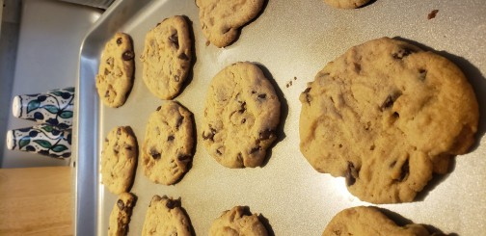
**Width across the cookie on baking tray at (388, 118), please.**
75 mm

**What depth would a depth sensor at the camera report for the cookie on baking tray at (388, 118)?**
274 mm

